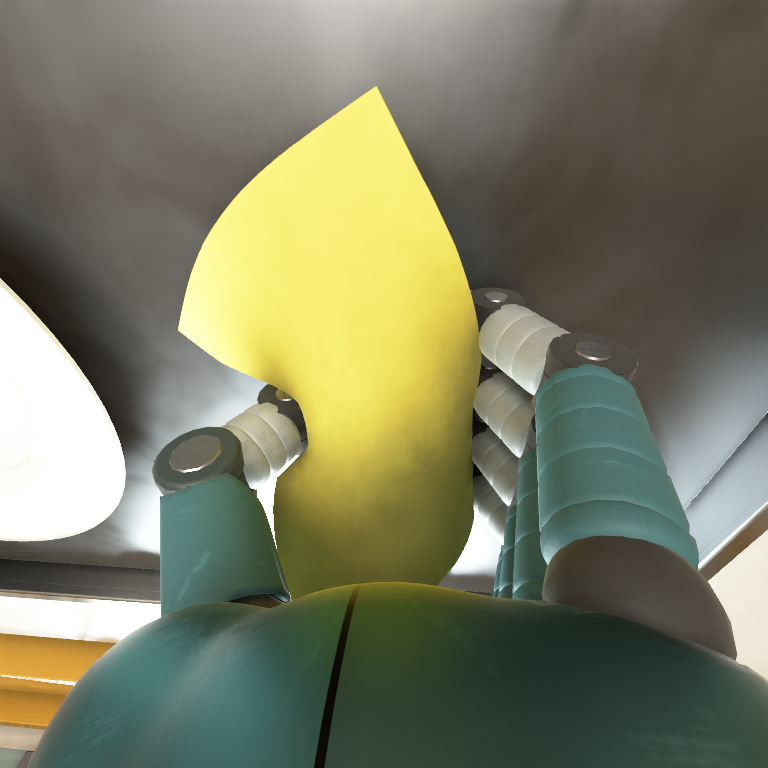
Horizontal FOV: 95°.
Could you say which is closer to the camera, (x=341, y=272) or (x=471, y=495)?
(x=341, y=272)

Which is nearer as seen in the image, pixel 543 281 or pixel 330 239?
pixel 330 239

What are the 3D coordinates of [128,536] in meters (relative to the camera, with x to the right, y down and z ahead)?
(-0.183, 0.109, 0.252)

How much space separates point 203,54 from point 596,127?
4.16 inches

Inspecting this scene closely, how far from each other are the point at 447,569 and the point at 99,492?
18.7 centimetres

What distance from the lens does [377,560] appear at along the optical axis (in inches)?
4.21

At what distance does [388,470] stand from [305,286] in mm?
53

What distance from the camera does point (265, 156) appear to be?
0.10 meters

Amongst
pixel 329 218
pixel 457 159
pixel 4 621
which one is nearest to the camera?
pixel 329 218

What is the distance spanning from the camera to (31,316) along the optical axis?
0.12m

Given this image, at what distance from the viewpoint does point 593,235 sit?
0.11 m

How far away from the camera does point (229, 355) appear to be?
111 mm

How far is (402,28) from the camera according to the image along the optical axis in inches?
3.39

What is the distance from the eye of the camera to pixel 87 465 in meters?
0.18

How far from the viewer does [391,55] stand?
89 mm

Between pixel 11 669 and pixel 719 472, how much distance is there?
72.9 centimetres

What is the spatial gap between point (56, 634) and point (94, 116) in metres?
0.61

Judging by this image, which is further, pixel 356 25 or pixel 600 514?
pixel 356 25

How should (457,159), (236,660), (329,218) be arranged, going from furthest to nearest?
(457,159) → (329,218) → (236,660)

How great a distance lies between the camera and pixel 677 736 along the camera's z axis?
0.085 ft

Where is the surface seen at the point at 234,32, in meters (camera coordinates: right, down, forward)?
(-0.038, -0.089, 0.089)

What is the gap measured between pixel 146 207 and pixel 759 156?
0.596ft

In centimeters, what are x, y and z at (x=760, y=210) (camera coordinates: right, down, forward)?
(11.1, -5.1, 10.4)
